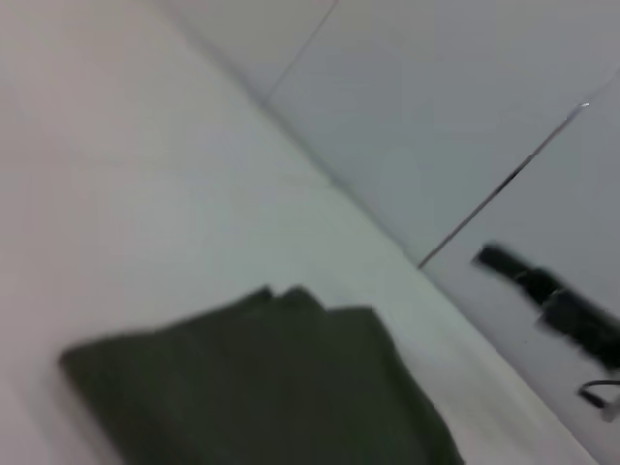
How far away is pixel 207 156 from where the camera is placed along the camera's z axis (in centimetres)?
65.3

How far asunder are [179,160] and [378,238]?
0.345m

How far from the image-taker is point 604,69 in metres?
0.733

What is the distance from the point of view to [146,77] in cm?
72.0

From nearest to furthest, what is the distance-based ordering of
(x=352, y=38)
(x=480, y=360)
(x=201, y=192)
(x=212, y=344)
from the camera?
(x=212, y=344) < (x=201, y=192) < (x=480, y=360) < (x=352, y=38)

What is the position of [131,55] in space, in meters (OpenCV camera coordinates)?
(-0.216, -0.228, 0.749)

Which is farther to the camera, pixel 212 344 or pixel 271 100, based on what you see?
pixel 271 100

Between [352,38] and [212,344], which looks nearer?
[212,344]

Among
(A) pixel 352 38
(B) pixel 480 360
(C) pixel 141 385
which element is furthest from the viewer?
(A) pixel 352 38

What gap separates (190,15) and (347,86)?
1.054 ft

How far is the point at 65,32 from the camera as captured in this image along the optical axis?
2.187 feet

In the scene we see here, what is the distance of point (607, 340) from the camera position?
1.659 feet

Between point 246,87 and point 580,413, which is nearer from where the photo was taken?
point 580,413

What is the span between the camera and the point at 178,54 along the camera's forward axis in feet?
2.918

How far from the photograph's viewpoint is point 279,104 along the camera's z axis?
948 mm

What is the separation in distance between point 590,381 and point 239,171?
0.521m

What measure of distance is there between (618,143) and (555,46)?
0.146 m

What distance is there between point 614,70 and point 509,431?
0.452 m

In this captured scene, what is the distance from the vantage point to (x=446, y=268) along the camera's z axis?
2.751ft

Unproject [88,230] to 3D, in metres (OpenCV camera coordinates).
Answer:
(-0.146, -0.004, 0.404)

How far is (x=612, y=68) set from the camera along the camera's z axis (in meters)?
0.729

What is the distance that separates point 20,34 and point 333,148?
1.517 ft

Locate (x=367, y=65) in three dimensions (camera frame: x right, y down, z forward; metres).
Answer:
(0.095, -0.252, 0.874)
